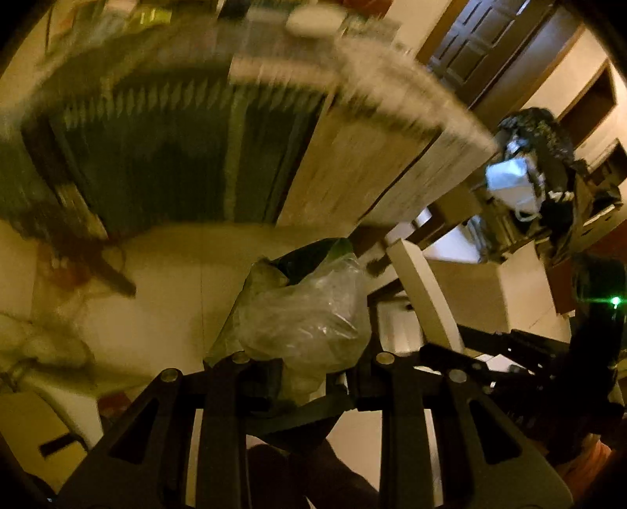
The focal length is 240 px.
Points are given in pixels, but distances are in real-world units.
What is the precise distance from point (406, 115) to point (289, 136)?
11.2 cm

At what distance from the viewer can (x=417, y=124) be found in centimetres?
19.9

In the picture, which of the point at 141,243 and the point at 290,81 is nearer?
the point at 290,81

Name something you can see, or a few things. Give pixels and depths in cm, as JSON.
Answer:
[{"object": "bag", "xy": [310, 313], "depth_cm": 8.7}]

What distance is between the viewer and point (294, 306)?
0.090m

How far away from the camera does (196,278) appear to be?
0.723m

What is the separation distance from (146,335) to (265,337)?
75.4 centimetres

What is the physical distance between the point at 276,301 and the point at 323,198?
0.226 metres

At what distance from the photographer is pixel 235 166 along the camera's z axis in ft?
0.714

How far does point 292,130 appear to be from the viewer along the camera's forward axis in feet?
0.629

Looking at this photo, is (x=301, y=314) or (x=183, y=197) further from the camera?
(x=183, y=197)

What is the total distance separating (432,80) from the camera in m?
0.296

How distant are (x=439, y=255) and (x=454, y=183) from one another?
94.6 cm

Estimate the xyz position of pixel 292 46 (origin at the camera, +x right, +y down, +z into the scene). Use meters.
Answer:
(-0.023, -0.219, 0.185)

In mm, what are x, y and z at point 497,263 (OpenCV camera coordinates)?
(1187, 69, 1231)

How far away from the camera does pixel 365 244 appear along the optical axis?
54.7 centimetres

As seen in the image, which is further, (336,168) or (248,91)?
(336,168)

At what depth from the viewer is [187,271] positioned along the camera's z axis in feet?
2.365
